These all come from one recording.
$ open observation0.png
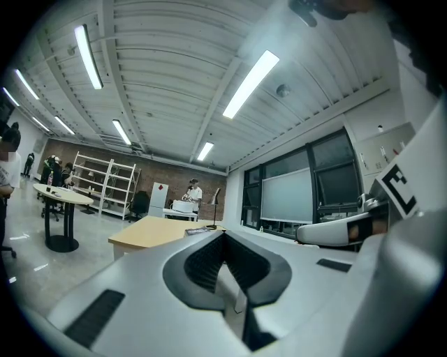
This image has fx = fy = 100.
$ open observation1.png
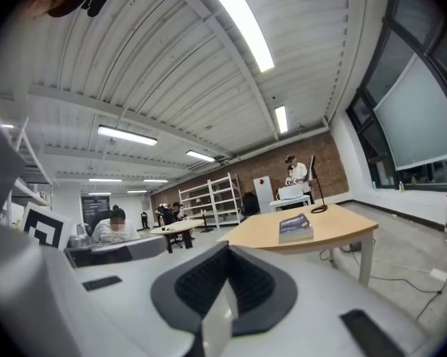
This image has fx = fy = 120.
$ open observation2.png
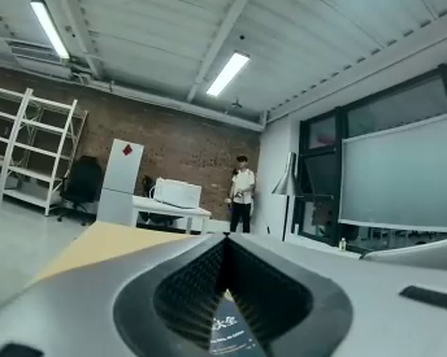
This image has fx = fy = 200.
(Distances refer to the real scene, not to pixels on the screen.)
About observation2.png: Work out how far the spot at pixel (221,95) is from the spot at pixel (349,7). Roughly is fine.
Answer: 2.8 meters
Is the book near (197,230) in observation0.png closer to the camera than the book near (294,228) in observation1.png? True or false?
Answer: false
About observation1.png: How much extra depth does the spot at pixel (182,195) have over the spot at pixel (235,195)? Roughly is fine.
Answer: 1.0 meters
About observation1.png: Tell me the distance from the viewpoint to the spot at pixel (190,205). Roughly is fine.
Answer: 5.7 meters
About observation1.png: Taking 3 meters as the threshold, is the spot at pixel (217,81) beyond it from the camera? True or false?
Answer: false
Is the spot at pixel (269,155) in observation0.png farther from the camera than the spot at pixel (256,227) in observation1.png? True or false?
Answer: true
